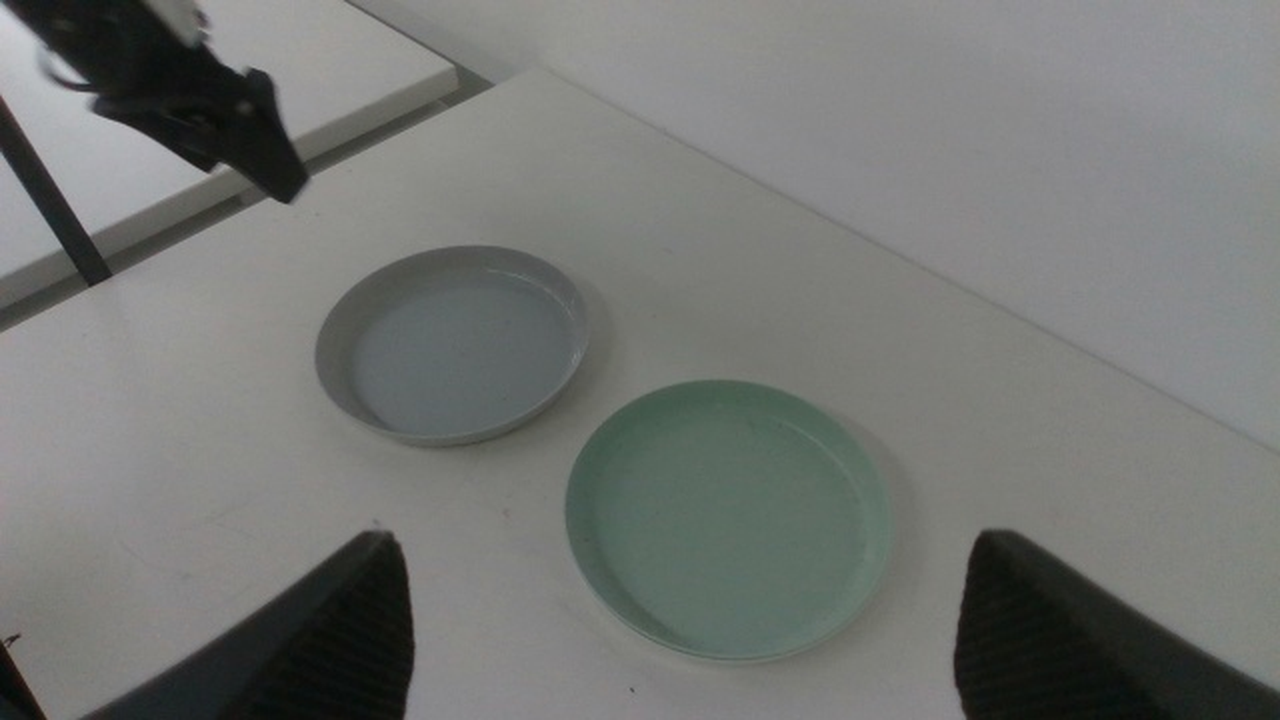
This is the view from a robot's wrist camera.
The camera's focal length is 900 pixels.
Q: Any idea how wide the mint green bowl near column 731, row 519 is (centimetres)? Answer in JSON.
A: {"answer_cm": 18.8}
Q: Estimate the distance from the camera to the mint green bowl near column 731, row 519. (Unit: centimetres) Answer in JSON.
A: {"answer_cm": 53.8}
